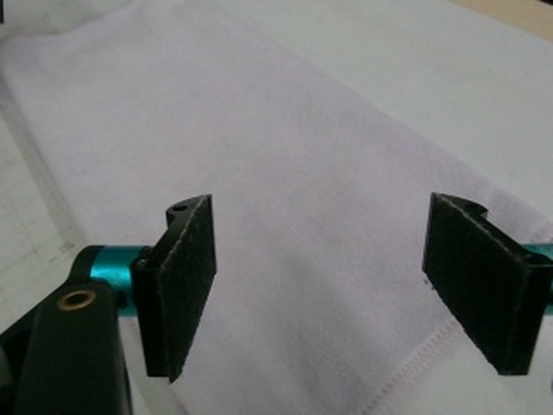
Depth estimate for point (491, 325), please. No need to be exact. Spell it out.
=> seventy-six millimetres
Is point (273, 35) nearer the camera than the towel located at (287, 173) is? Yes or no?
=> no
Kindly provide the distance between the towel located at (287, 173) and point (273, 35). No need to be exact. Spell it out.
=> one hundred forty-two millimetres
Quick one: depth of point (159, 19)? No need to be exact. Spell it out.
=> three hundred forty-two millimetres
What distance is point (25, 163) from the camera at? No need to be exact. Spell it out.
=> two hundred sixty-one millimetres
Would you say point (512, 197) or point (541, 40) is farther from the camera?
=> point (541, 40)
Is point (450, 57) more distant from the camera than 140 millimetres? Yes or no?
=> yes
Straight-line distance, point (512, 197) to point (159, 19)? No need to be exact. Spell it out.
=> three hundred twenty millimetres
